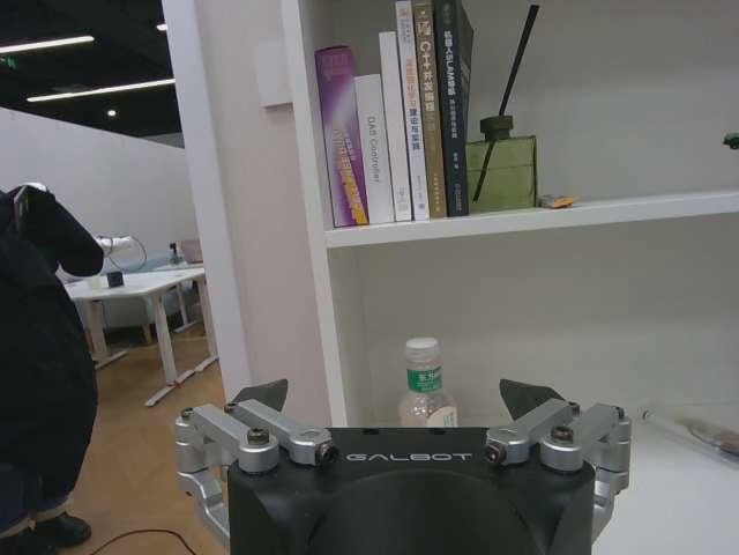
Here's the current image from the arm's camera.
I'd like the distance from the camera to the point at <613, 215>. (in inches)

It's 18.0 in away.

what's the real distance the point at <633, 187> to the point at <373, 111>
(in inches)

Roughly 16.6 in.

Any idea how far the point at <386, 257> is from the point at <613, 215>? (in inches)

roughly 13.7 in

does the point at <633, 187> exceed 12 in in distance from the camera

yep

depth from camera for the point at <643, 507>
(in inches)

Depth: 20.3 in.

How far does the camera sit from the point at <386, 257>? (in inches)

About 28.6 in.

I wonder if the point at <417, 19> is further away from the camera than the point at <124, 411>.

nope

